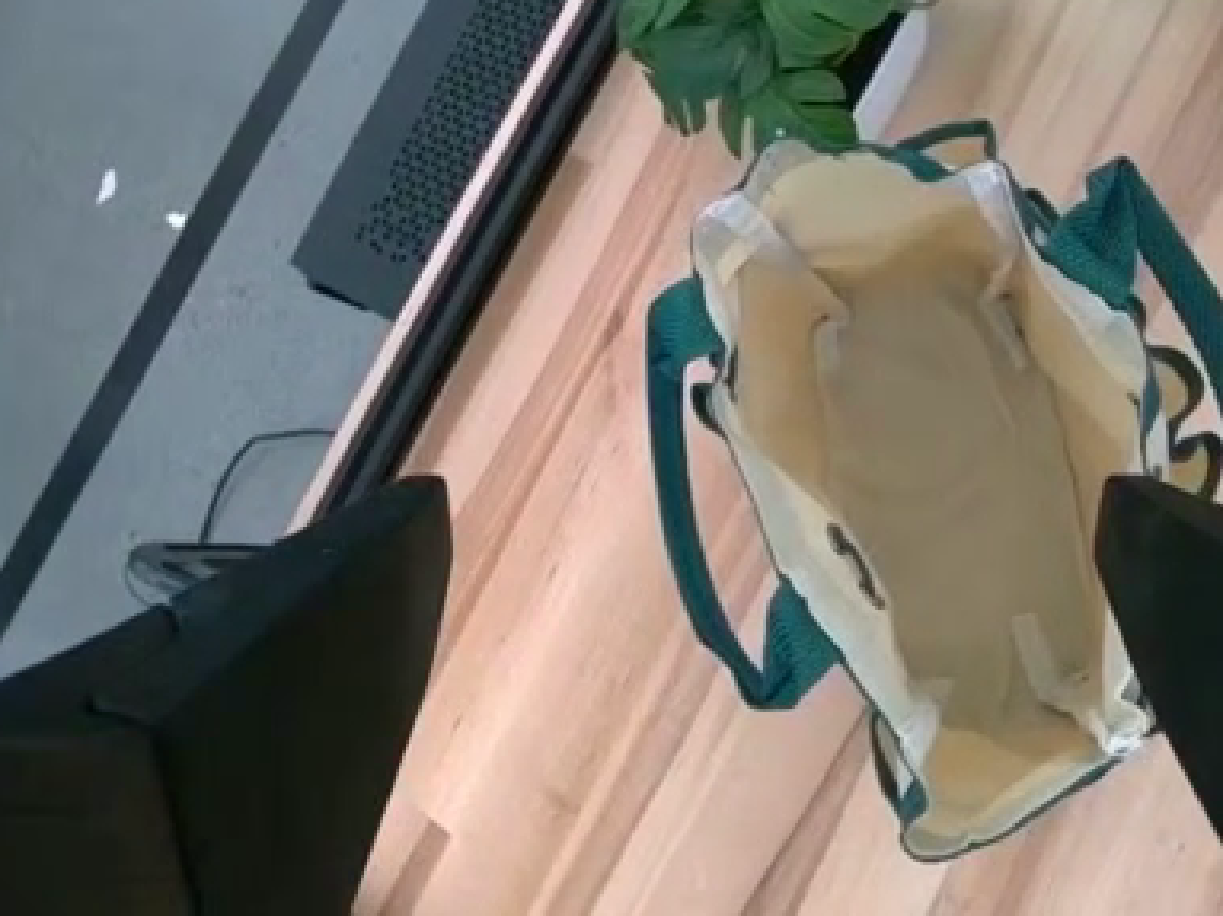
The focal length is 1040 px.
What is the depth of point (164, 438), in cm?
159.1
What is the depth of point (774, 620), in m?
0.290
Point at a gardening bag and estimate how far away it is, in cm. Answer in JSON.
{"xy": [940, 390], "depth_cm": 42.6}
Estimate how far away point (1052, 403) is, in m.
0.406
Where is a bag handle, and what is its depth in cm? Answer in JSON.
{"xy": [777, 681], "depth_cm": 29.3}
